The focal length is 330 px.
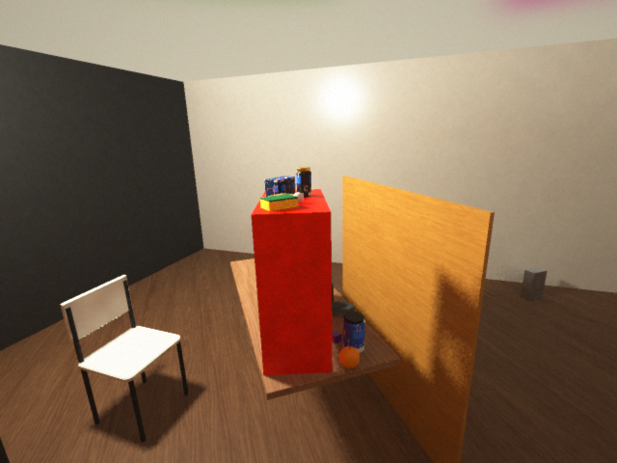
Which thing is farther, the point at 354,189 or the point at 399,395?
the point at 354,189

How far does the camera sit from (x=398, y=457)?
1802mm

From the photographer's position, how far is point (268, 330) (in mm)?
1173

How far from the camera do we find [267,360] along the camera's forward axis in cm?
120.8

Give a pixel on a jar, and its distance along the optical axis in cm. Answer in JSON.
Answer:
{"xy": [354, 330], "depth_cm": 129.7}

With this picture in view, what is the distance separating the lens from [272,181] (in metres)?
1.29

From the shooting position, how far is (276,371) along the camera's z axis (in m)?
1.22

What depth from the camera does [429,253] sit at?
5.262 feet

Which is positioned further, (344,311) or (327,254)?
(344,311)

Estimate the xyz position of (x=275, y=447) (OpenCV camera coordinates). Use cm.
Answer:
(-19.2, 124.2, 188.4)

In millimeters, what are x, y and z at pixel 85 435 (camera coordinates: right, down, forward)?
(-1360, 1243, 1991)

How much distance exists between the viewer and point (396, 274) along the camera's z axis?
1911 millimetres

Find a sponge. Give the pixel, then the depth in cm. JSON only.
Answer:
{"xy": [279, 202], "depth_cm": 109.6}

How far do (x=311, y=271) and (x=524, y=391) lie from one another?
6.835ft

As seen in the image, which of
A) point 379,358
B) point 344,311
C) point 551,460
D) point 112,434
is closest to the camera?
point 379,358

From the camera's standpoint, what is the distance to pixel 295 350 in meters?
1.20

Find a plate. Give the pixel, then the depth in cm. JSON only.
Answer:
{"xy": [341, 308], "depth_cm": 168.2}

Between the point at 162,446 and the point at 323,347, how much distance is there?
1.42 m

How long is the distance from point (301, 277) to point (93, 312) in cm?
159.4

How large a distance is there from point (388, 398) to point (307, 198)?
1.62 meters
